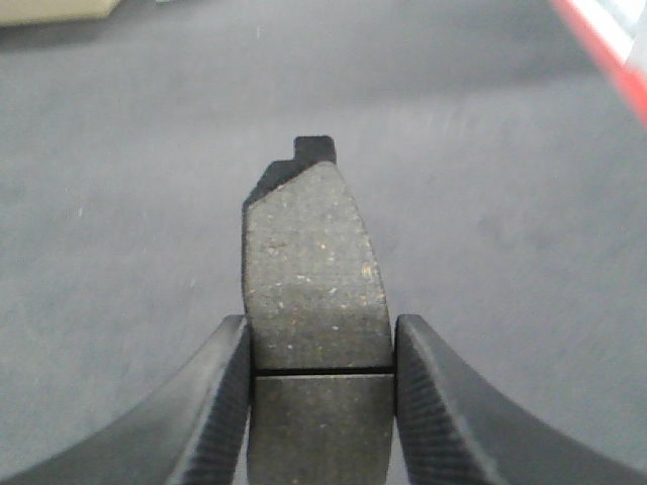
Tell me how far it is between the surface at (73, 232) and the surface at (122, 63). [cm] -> 36.8 cm
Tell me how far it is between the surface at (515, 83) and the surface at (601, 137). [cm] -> 13.2 cm
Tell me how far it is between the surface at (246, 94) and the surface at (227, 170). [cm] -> 15.8 cm
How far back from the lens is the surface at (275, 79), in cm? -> 68.7 cm
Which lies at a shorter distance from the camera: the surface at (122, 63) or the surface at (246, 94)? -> the surface at (246, 94)
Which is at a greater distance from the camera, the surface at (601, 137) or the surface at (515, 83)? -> the surface at (515, 83)
